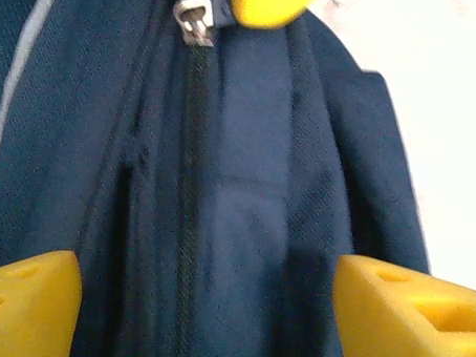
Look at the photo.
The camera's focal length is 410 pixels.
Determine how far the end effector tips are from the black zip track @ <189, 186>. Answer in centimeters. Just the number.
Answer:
2.5
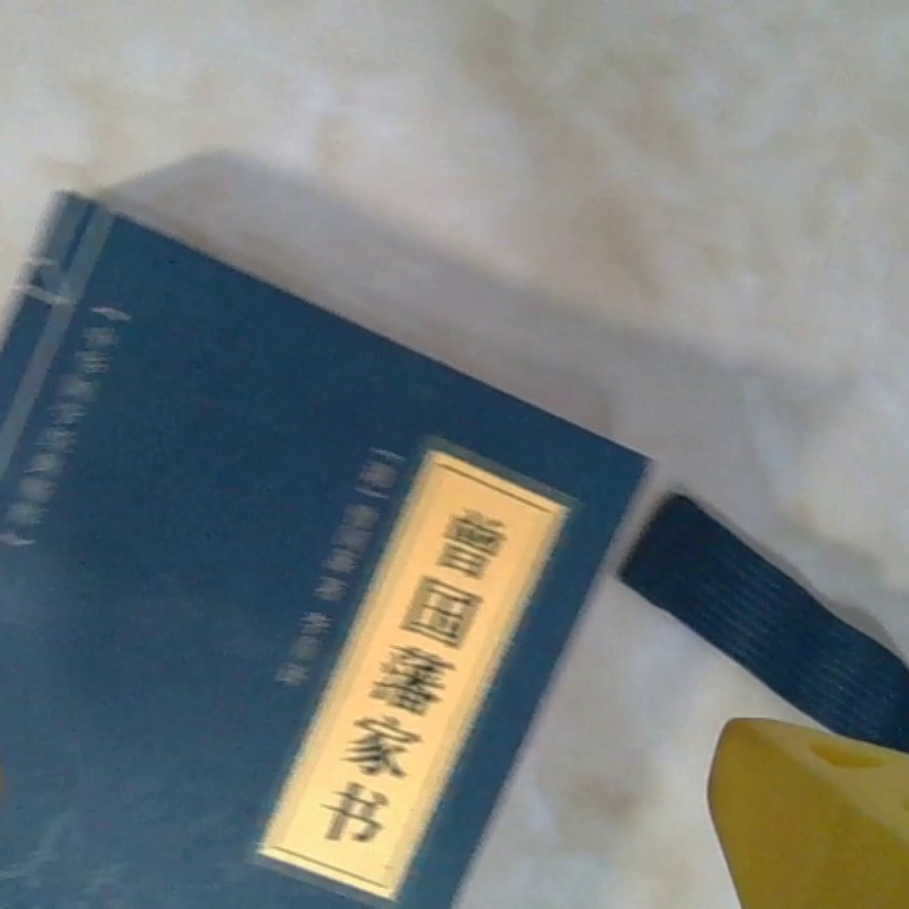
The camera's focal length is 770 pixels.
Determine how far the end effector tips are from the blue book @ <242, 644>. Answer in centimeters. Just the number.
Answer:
6.5
